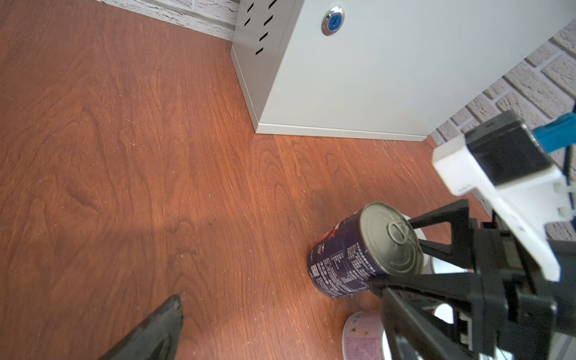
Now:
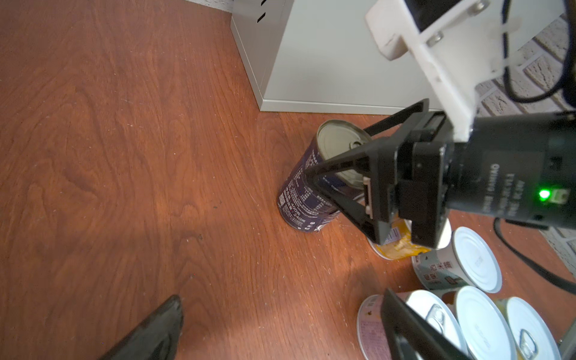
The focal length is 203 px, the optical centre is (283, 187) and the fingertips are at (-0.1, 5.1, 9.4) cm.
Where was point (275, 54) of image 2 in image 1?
[271, 84]
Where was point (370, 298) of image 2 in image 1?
[354, 315]
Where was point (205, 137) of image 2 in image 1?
[203, 157]
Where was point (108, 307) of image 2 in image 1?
[102, 320]
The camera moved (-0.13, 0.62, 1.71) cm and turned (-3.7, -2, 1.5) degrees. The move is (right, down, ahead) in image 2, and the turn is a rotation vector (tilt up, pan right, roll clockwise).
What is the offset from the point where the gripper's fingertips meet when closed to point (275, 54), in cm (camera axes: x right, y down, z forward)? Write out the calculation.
Same point in image 1: (271, 84)
Lens distortion: small, but non-square pixels can throw off triangulation
Estimated depth: about 25.5 cm
Right of the camera: about -0.9 cm
Down from the camera: about -15.7 cm
From the fingertips = (right, down, depth) - fingertips = (-0.9, -15.7, 25.5) - (-0.1, 5.1, 9.4) = (-0.8, -20.8, 16.1) cm
Is that point where the fingertips would close? no
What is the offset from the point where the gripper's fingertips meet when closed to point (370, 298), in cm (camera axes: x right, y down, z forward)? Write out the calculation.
Same point in image 1: (354, 315)
Lens distortion: small
Corrected for the turn = (354, 315) rotated by (3.7, 2, -1.5) degrees = (362, 297)
Shift in x = 362 - 370 = -8 px, too small to triangulate
Estimated depth: about 23.6 cm
Right of the camera: about 10.2 cm
Down from the camera: about 12.1 cm
From the fingertips = (right, down, depth) - fingertips = (10.2, 12.1, 23.6) - (-0.1, 5.1, 9.4) = (10.3, 7.0, 14.2) cm
Is that point where the fingertips would close? no
